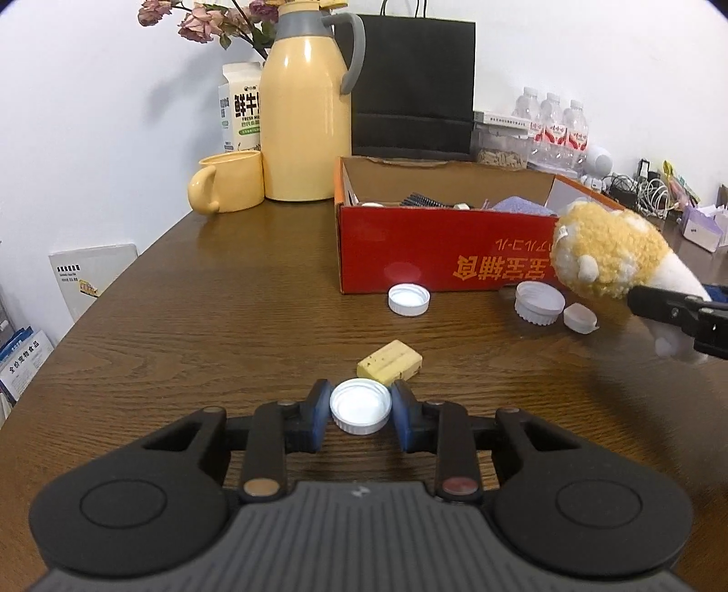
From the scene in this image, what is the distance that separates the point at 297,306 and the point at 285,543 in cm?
21.3

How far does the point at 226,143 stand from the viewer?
0.516 metres

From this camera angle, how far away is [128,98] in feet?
1.838

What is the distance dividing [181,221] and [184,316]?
26.3cm

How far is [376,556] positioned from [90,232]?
108.5 centimetres

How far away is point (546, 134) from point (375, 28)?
41.6cm

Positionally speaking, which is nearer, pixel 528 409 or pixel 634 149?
pixel 528 409

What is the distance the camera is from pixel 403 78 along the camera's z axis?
0.500m

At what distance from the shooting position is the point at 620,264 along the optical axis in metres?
0.147

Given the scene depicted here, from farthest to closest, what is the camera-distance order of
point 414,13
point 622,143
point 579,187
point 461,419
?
point 622,143 → point 414,13 → point 579,187 → point 461,419

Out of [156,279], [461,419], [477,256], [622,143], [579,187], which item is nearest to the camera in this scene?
[461,419]

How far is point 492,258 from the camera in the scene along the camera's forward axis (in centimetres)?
24.8

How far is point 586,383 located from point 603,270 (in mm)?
77

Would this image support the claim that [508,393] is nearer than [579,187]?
Yes

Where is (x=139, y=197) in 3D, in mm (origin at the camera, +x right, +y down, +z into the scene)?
(-571, -273, 702)

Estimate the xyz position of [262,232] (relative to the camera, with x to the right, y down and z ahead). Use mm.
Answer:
(-116, -83, 378)

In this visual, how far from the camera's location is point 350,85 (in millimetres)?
394

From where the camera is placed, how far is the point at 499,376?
0.618 feet

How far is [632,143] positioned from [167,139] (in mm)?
1178

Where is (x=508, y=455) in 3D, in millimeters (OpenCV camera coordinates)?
(39, 40, 78)

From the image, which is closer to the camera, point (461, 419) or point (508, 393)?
point (461, 419)

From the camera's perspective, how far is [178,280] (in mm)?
287

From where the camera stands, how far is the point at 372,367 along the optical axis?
180 mm
